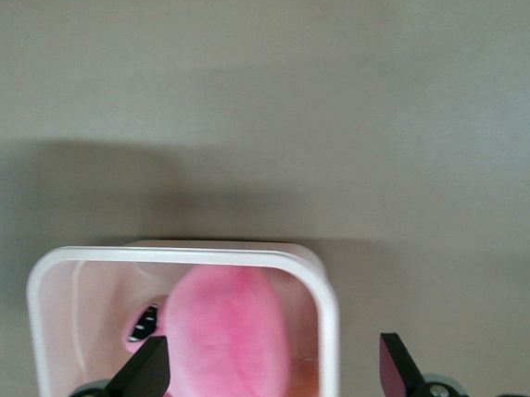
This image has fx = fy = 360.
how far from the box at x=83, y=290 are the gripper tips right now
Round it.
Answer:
37 cm.
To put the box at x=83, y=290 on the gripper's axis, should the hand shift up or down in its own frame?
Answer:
Move the gripper down.
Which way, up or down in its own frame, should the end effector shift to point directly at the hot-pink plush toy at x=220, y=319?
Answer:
Go down.
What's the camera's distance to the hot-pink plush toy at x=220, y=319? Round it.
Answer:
36 cm or so.
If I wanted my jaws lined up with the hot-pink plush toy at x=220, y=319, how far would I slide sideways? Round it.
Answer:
Something like 7 cm left.
